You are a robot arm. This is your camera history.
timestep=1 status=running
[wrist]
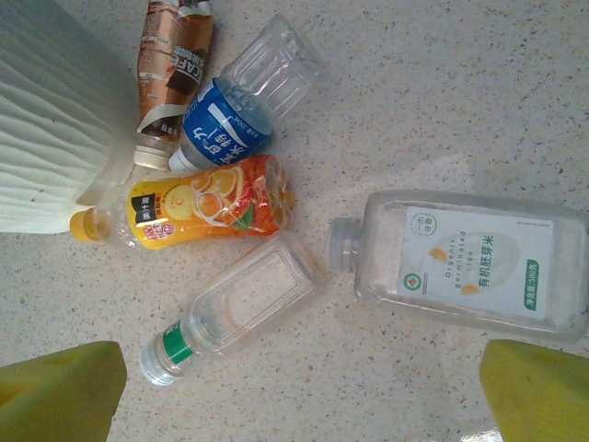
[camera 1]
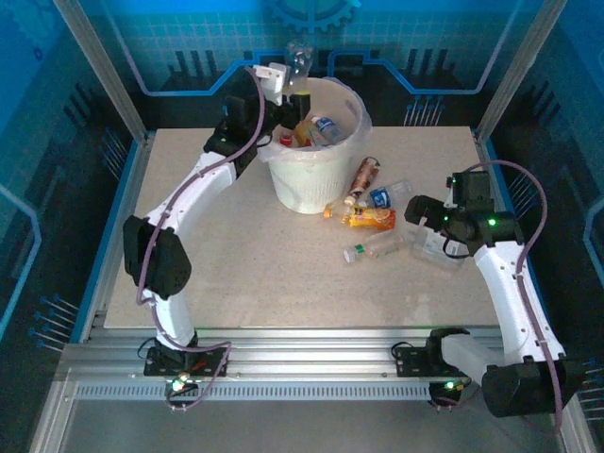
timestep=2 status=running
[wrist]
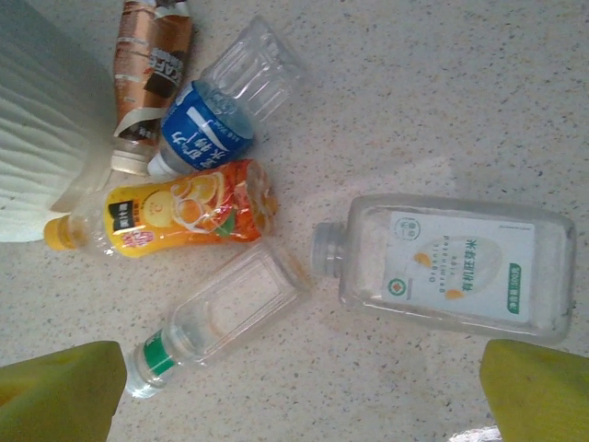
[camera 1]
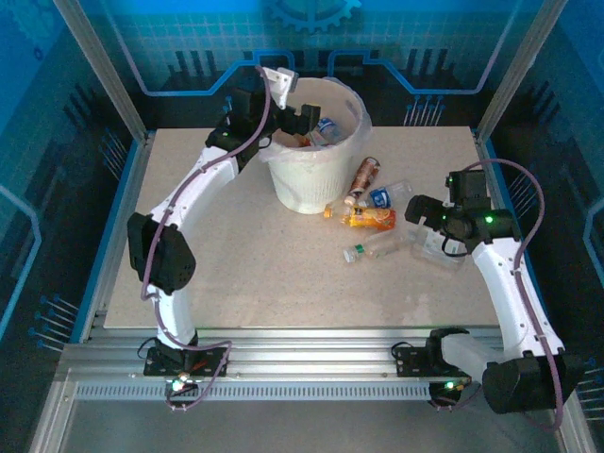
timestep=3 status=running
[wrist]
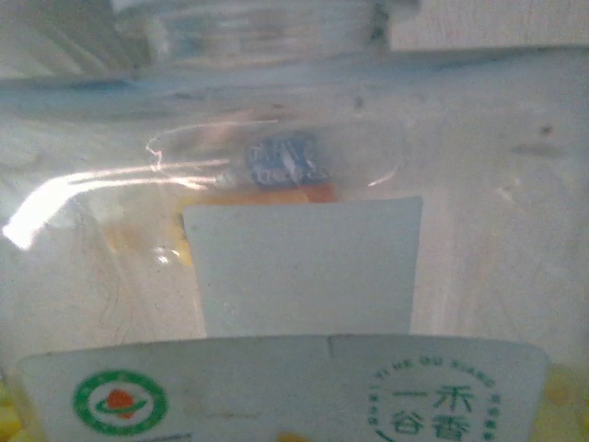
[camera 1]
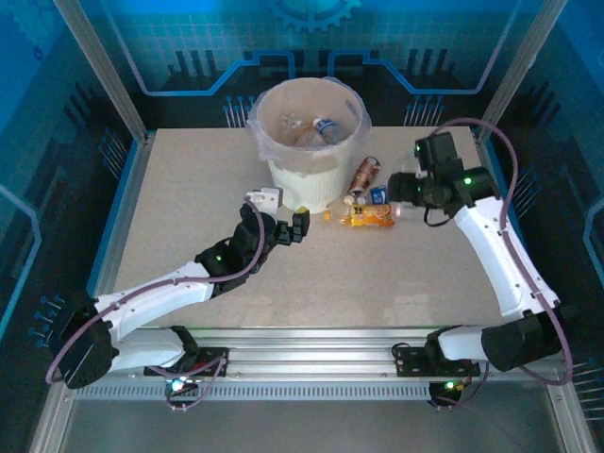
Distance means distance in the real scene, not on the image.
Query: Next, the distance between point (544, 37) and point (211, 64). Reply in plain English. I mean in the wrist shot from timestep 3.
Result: About 32.7 centimetres apart.
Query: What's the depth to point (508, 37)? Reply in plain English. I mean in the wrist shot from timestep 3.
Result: Looks like 35.1 centimetres.
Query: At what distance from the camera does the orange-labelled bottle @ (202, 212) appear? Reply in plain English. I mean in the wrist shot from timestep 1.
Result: Maybe 27.7 centimetres.
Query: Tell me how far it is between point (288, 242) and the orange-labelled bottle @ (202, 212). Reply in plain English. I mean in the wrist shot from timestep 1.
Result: 7.1 centimetres
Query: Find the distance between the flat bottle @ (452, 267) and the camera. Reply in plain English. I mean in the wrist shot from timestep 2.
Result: That's 22.8 centimetres.
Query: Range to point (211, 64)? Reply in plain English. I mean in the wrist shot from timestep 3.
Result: Estimated at 23.5 centimetres.
